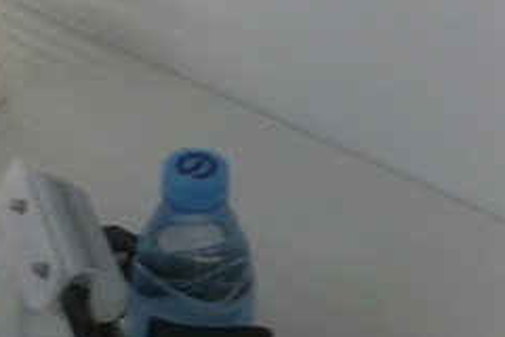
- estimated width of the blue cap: 3.1 centimeters.
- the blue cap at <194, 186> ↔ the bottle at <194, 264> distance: 4.4 centimeters.
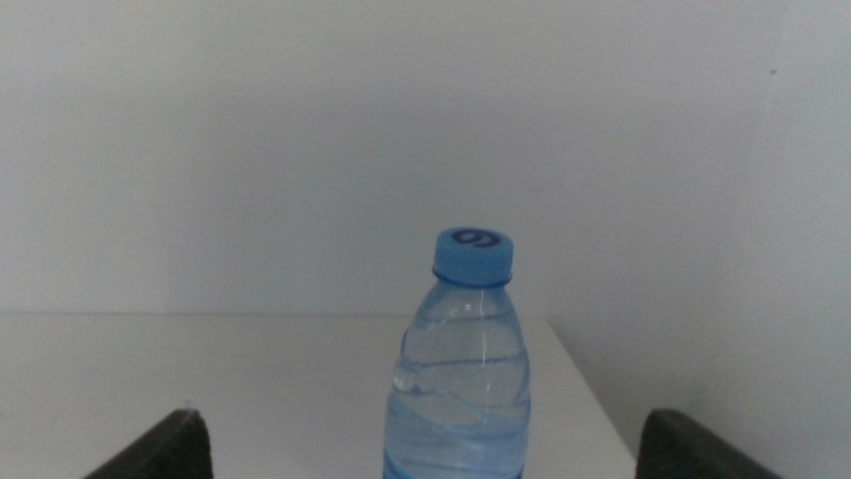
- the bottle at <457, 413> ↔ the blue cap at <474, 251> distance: 7.3 centimeters.
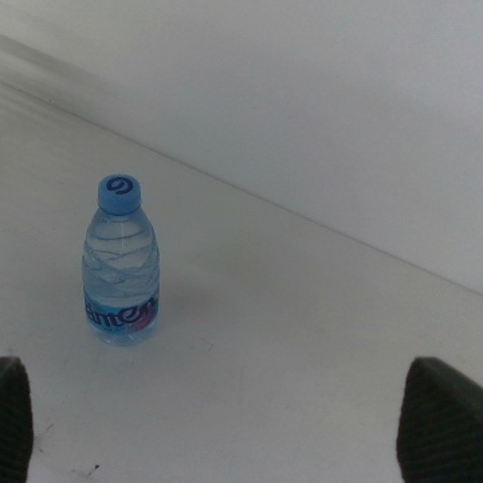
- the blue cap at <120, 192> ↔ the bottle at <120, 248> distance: 4.7 centimeters.
